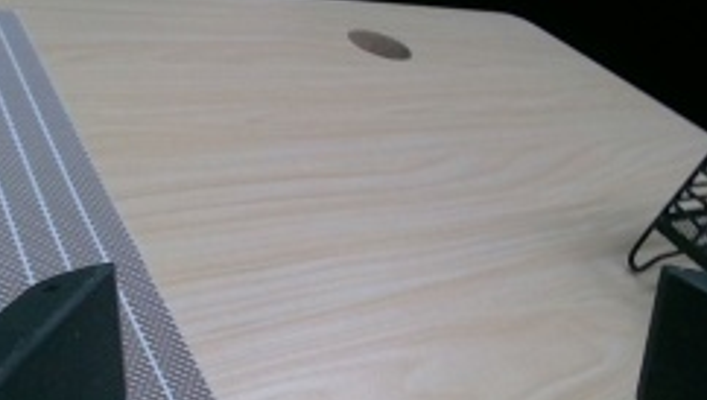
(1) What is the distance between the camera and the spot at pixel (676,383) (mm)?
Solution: The depth is 90 mm.
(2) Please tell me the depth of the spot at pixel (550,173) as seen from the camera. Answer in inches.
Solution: Estimated at 15.2 in.
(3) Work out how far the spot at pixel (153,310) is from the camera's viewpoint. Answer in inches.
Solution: About 8.1 in.
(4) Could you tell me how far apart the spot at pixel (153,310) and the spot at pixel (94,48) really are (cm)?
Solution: Approximately 19.8 cm.
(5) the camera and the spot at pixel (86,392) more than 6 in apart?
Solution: no
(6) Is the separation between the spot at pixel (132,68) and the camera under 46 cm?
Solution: yes
